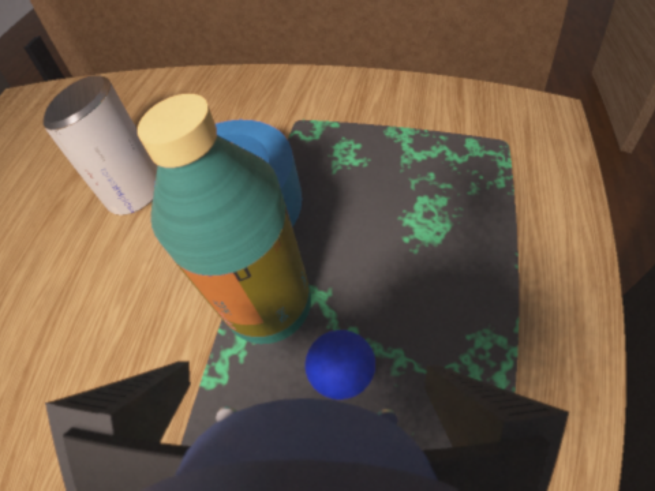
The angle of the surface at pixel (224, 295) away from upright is 0 deg.
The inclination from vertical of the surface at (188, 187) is 30 deg.
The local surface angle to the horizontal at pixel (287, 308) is 90 deg.
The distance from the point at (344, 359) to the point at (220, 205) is 112 mm.
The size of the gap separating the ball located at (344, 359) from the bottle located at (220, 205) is 23 mm.
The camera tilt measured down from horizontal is 58 deg.
